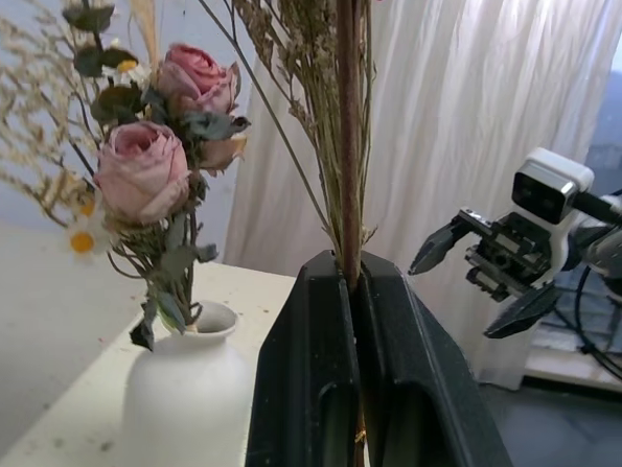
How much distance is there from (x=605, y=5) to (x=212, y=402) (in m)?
1.574

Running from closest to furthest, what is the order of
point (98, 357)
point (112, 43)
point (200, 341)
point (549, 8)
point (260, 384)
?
1. point (260, 384)
2. point (112, 43)
3. point (200, 341)
4. point (98, 357)
5. point (549, 8)

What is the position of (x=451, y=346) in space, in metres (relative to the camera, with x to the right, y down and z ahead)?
(0.022, 0.018, 0.066)

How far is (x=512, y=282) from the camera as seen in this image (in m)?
0.312

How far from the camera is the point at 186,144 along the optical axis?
178 mm

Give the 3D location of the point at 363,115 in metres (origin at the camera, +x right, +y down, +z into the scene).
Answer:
(0.010, -0.022, 0.076)

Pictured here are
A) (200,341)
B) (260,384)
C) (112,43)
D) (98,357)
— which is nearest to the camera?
(260,384)

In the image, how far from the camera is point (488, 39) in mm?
1291

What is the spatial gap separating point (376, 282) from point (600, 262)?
33.1cm

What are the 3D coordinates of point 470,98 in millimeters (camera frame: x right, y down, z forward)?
(515, -435, 1337)

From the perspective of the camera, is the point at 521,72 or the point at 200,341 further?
the point at 521,72

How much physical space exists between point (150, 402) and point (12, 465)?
140 mm

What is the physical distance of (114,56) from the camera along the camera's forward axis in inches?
6.87

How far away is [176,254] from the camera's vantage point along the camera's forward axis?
7.69 inches

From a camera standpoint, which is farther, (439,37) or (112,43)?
(439,37)

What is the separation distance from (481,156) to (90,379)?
1322mm

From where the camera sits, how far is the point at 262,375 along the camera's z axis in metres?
0.064

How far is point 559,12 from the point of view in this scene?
125.6cm

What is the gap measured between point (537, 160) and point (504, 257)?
0.076 metres

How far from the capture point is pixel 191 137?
176 millimetres

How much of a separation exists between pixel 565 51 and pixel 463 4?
0.347 m

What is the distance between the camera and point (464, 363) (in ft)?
0.212

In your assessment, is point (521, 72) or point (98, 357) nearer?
point (98, 357)
